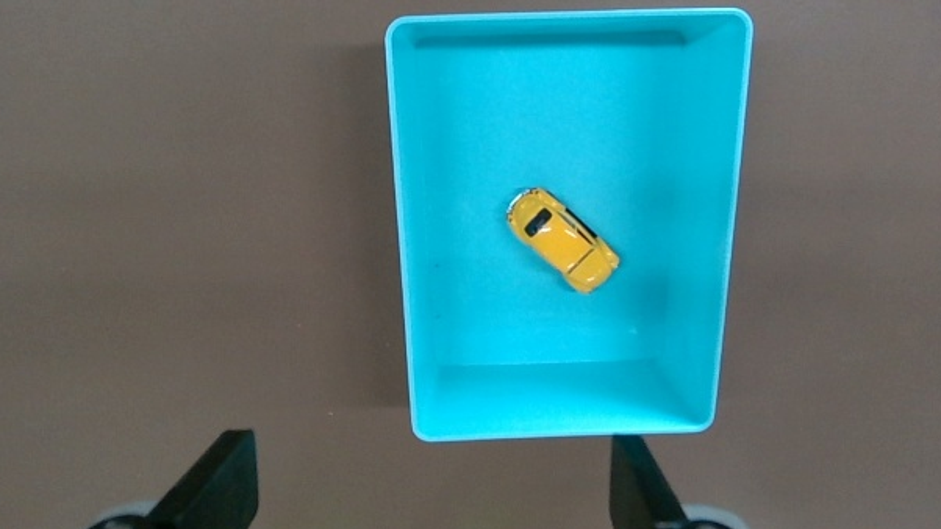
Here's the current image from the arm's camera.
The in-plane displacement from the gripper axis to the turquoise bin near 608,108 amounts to 4.8 inches right and 4.7 inches up.
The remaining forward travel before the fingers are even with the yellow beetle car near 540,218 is 13.4 inches.
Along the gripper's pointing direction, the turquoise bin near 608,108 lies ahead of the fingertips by 14.0 inches.
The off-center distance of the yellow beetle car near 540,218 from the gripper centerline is 2.5 inches right.
